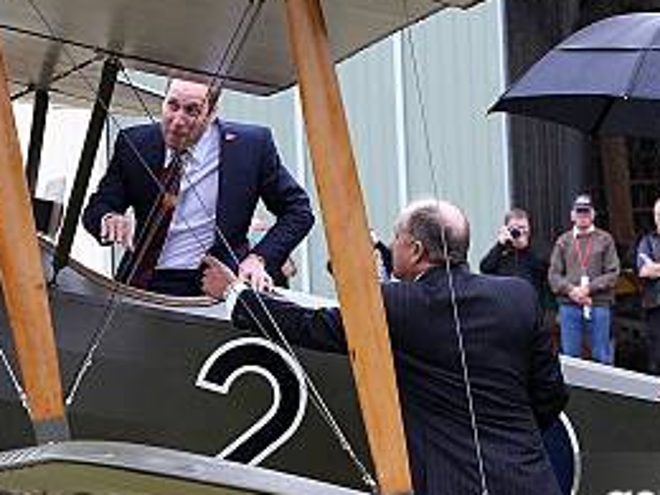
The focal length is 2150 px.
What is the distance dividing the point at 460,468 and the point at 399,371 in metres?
0.30

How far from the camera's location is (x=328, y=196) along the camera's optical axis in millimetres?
4939

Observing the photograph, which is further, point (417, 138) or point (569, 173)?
point (569, 173)

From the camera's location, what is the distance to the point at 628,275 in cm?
2218

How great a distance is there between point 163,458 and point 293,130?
15.7 metres

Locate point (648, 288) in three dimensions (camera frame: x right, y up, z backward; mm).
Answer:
(2607, -330, -17492)

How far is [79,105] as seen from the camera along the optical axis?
7.64m

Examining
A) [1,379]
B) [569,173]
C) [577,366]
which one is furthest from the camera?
[569,173]

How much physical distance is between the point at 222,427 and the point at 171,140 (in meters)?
1.24

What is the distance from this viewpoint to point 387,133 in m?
20.6

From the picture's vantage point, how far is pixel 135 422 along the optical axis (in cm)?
570

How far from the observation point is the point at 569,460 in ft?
21.0

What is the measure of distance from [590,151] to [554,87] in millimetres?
18096

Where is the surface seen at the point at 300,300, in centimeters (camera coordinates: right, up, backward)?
(-8, -15, -596)

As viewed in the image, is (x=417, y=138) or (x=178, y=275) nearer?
(x=178, y=275)

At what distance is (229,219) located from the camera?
6718 millimetres

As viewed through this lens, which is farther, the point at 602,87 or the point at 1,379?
the point at 602,87

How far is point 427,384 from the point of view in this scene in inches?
219

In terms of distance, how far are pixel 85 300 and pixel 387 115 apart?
592 inches

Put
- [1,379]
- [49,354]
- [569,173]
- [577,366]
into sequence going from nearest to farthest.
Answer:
[49,354], [1,379], [577,366], [569,173]

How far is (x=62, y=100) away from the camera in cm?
762

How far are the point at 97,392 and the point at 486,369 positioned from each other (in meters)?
1.03

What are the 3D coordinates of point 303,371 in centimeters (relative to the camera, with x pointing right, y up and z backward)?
(-7, -34, -586)
